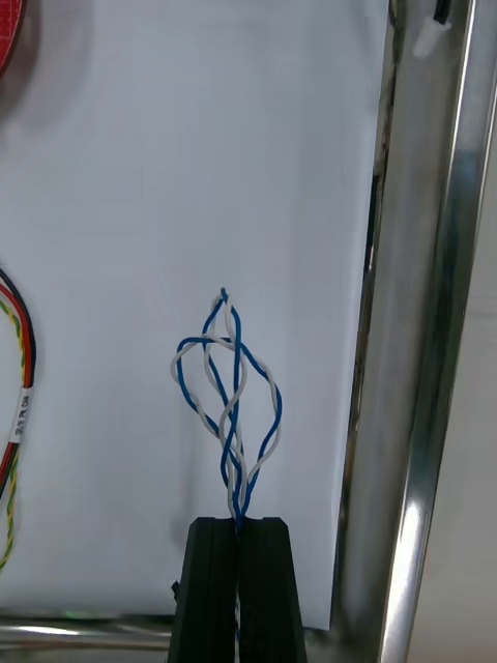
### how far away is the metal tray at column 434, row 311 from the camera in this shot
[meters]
0.121m.

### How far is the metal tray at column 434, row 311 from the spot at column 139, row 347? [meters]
0.101m.

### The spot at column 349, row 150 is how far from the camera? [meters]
0.139m.

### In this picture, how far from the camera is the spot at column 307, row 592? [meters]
0.176m.

